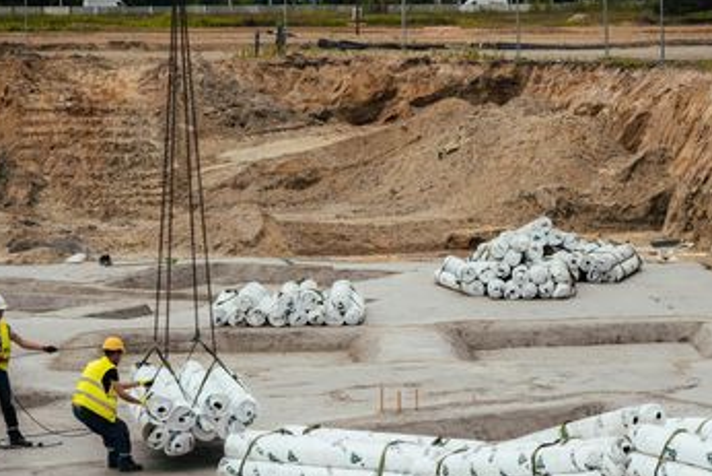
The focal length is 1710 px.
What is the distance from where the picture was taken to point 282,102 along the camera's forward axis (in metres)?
49.4

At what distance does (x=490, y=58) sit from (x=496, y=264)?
19.9 metres

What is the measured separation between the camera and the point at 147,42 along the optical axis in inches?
2189

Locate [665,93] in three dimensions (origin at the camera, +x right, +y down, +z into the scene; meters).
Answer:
(7.48, -3.48, 41.15)

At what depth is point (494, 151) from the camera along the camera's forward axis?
42133mm

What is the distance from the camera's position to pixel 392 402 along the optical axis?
821 inches

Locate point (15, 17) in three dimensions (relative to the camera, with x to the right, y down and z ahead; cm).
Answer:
(-1320, -853, 6732)

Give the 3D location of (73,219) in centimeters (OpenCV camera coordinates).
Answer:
(-689, -44, 4198)

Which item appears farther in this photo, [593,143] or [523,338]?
[593,143]

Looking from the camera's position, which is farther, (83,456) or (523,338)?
(523,338)

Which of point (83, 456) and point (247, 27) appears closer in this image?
point (83, 456)

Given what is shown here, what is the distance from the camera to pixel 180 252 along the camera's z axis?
1380 inches

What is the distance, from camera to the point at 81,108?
155ft

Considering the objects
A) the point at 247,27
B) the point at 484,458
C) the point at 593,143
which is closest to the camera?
the point at 484,458

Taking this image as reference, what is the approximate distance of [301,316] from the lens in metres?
26.2

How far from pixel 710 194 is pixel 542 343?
38.6 ft

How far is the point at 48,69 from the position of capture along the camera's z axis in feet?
160

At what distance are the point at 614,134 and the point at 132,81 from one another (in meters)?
14.2

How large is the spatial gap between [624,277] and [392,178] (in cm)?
1354

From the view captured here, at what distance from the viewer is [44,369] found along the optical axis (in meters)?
23.4

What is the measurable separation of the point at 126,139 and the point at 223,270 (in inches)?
567

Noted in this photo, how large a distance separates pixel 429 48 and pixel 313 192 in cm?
1035

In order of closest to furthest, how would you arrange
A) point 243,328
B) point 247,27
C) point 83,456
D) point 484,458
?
1. point 484,458
2. point 83,456
3. point 243,328
4. point 247,27
